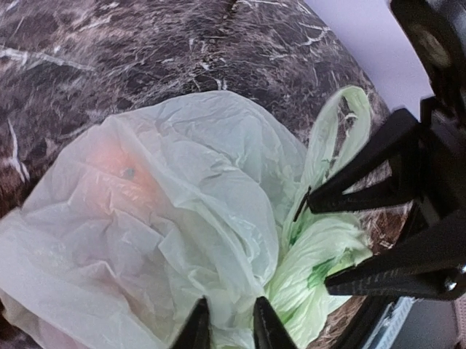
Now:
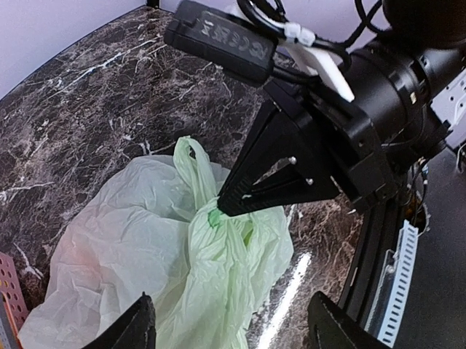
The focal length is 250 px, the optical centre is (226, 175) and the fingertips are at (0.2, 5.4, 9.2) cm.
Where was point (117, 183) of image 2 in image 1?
[195, 108]
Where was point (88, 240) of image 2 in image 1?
[147, 157]
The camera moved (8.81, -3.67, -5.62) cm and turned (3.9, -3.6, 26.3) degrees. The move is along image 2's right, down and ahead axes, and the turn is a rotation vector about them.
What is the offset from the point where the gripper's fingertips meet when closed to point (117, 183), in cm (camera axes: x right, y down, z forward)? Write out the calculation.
Same point in image 1: (195, 108)
Lens distortion: too large to triangulate
Depth by eye ~ 24.1 cm
Right of the camera ~ -11.2 cm
Down from the camera ~ 0.8 cm
Offset = (right, down, depth) - fingertips = (-11.2, 0.8, 24.1) - (0.2, 5.4, 9.2) = (-11.4, -4.6, 14.9) cm
If I closed now, would that point be between the fingertips? no
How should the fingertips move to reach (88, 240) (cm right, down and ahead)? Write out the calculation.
Same point in image 1: (147, 157)
Lens distortion: too large to triangulate
Depth by eye ~ 17.7 cm
Right of the camera ~ -11.2 cm
Down from the camera ~ 5.3 cm
Offset = (right, down, depth) - fingertips = (-11.2, 5.3, 17.7) - (0.2, 5.4, 9.2) = (-11.4, -0.1, 8.5) cm
If I closed now, would that point be between the fingertips? no
